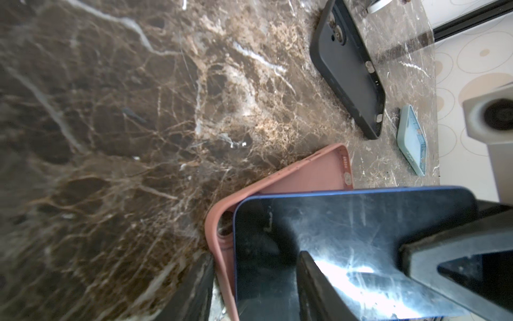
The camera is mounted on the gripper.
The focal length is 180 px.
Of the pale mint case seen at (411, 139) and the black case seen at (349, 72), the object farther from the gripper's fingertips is the pale mint case.
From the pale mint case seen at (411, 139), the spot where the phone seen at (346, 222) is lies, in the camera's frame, 24.3 cm to the left, 6.9 cm down and 23.7 cm back.
